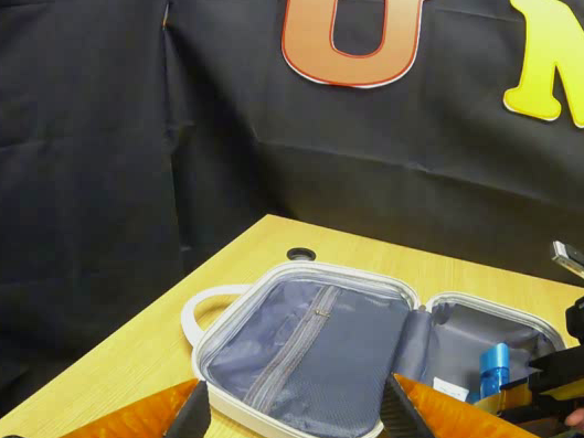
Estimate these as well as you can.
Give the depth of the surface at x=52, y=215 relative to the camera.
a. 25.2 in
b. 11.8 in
a
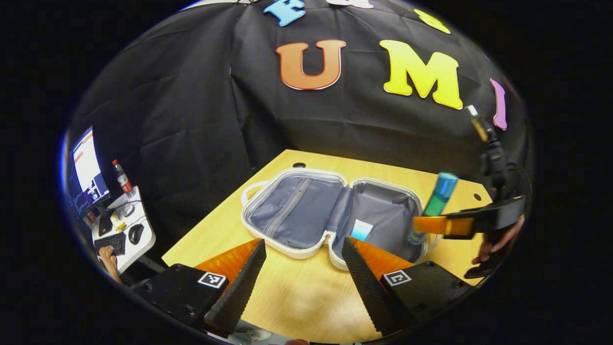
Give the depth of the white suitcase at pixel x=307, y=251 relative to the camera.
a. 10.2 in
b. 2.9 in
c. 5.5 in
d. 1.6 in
a
